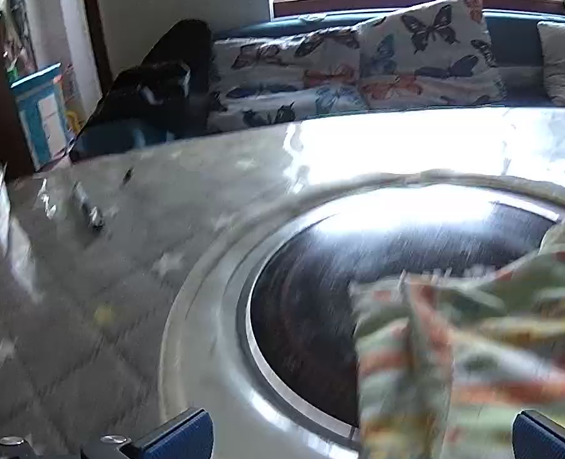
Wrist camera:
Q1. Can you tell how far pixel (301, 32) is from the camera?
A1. approximately 73.0 inches

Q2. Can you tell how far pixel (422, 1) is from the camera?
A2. approximately 82.8 inches

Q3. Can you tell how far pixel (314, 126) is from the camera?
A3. approximately 21.3 inches

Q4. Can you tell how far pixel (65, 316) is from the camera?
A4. approximately 11.2 inches

